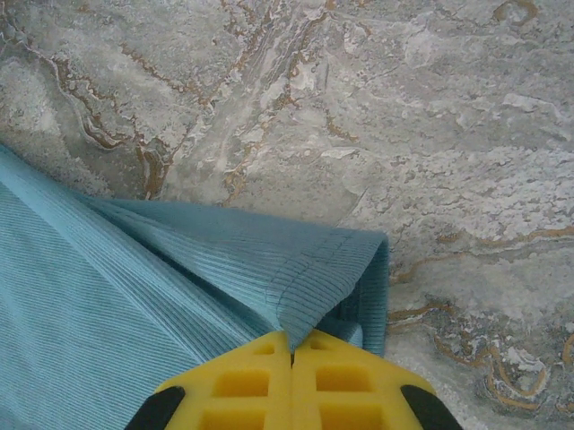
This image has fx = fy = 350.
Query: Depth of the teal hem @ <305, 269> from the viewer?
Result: About 102mm.
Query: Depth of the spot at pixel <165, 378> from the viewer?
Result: About 164mm.
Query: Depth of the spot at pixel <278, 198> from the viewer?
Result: About 162mm.
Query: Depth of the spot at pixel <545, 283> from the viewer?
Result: About 124mm.
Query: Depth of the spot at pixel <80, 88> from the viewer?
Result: About 212mm.
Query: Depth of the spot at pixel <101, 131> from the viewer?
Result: About 203mm.
